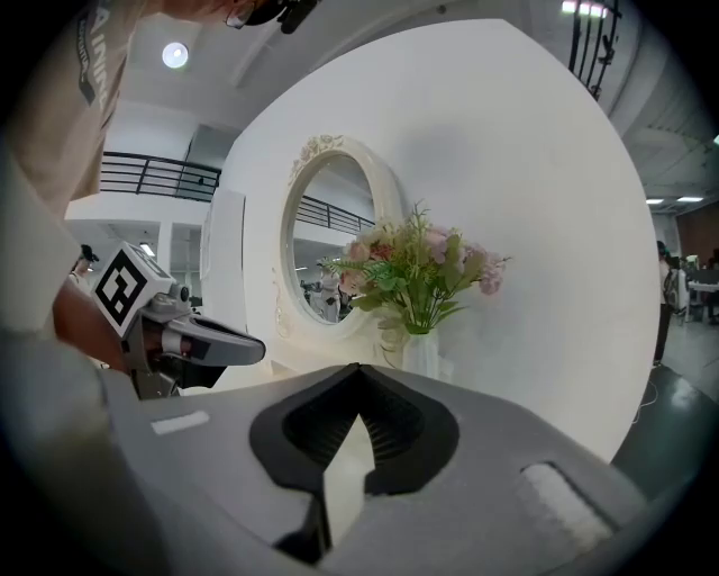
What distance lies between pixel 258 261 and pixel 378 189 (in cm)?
82.1

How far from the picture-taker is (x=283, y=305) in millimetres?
653

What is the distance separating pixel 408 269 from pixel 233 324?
4.270 feet

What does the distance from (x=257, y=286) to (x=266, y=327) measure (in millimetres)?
255

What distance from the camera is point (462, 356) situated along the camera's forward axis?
0.313 m

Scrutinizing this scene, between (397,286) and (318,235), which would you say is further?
(318,235)

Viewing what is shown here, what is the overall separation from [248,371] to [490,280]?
2.542 feet

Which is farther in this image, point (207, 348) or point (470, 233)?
point (470, 233)

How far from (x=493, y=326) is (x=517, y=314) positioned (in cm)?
5.1

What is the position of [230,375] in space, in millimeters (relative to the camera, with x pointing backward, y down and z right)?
(-504, 340, -483)

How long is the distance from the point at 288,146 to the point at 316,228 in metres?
0.607

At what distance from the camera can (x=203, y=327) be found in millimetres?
144

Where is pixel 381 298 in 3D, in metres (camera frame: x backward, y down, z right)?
(-0.265, 0.022, 0.033)

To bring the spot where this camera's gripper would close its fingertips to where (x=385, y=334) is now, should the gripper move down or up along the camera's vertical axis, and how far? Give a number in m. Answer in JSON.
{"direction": "down", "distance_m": 0.053}

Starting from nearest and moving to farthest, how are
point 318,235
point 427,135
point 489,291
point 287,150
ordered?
point 489,291 → point 427,135 → point 318,235 → point 287,150

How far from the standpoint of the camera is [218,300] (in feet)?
3.198

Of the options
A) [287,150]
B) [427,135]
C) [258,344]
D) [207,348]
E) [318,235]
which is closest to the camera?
[207,348]

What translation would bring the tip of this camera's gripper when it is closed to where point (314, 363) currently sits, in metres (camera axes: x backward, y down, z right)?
(-0.343, 0.172, -0.124)

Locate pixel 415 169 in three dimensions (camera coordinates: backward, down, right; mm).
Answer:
(-347, -271, 130)

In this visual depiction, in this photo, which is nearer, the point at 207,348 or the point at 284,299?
the point at 207,348

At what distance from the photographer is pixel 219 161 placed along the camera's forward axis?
2.479 m

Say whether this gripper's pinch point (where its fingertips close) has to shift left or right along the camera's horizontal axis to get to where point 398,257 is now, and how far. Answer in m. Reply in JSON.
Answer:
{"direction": "right", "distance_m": 0.060}

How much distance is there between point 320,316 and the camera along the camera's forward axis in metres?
0.563

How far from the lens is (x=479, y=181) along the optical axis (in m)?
0.274

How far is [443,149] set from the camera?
0.305m

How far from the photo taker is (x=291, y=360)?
47.7 cm

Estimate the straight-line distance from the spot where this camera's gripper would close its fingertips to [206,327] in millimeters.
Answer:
167
